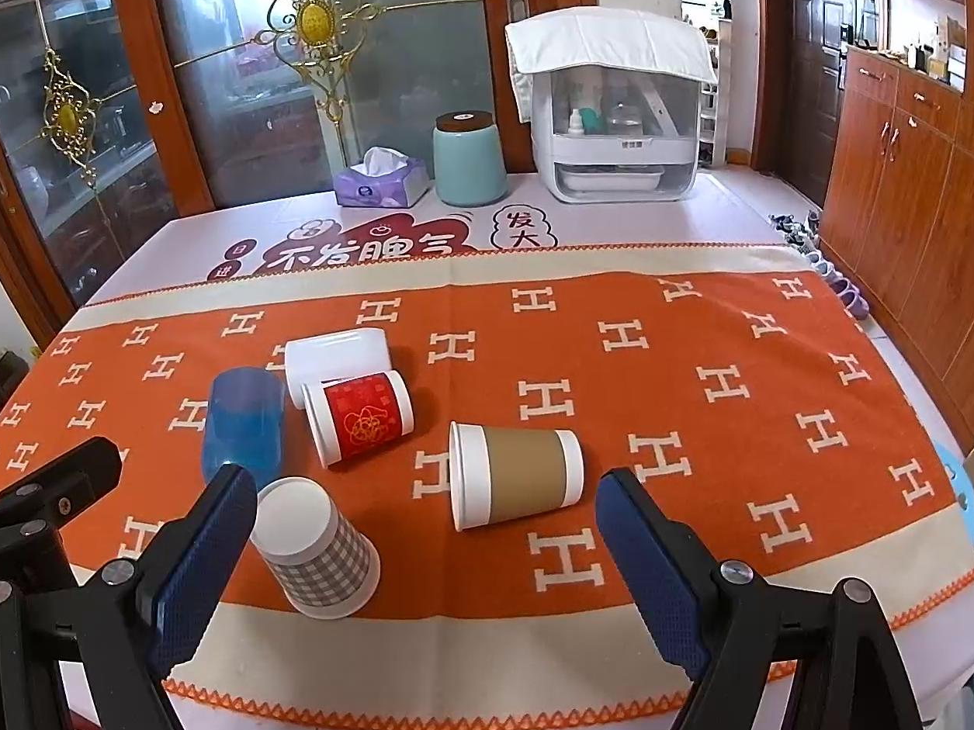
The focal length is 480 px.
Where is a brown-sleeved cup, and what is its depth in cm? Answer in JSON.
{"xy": [514, 474], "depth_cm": 29.6}
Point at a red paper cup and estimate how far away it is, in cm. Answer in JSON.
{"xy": [361, 414], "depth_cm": 36.0}
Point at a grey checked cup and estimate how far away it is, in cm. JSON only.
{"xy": [317, 548], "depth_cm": 24.7}
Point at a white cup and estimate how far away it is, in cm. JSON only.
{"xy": [336, 355], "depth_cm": 41.6}
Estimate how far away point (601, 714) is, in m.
0.210
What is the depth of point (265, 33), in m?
0.704
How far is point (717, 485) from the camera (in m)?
0.314
